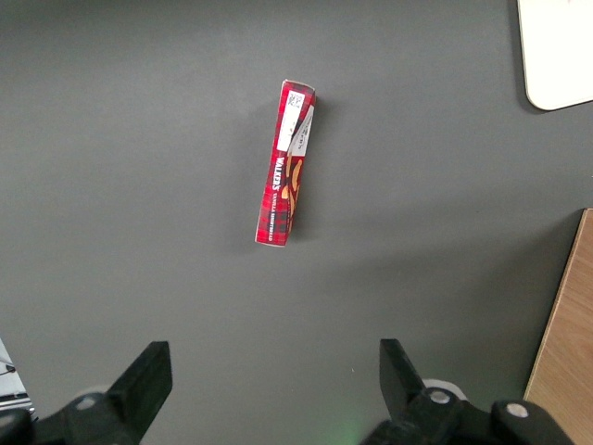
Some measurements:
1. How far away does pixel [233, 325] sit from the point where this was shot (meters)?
Close to 0.64 m.
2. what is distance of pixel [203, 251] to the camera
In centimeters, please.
Around 61 cm.
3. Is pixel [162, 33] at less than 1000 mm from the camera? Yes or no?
yes
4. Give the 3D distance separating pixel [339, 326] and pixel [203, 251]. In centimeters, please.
Just about 27 cm.
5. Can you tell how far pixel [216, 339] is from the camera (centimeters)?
Around 65 cm.
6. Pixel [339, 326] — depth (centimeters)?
Looks like 63 cm.
